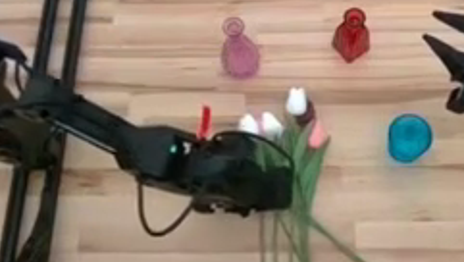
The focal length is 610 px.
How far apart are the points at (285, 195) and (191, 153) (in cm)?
15.2
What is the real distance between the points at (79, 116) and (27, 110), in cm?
6.1
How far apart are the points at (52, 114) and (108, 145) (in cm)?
8.2
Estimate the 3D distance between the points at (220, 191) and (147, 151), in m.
0.107
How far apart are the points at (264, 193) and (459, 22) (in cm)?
37.2
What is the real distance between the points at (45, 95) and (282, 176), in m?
0.347
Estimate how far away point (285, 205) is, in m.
0.870
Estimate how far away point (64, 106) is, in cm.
70.2
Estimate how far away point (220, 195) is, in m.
0.798
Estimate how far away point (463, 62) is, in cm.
84.2
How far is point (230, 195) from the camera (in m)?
0.785
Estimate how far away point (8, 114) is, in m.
0.686
